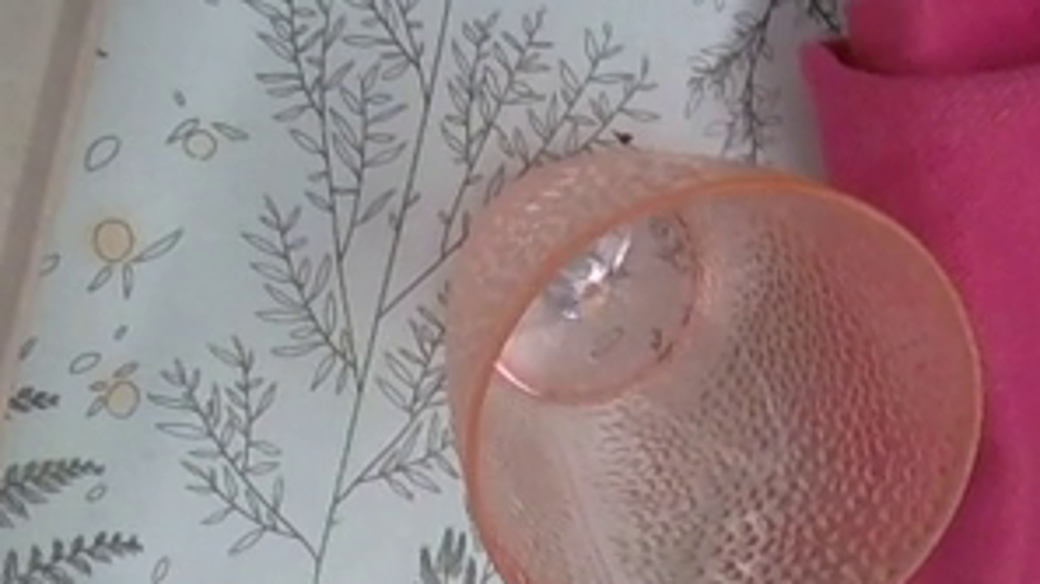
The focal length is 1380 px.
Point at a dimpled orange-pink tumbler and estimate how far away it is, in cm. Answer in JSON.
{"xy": [712, 368], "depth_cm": 26.7}
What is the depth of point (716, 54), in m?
0.28
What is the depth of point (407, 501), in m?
0.30
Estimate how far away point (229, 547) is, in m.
0.30
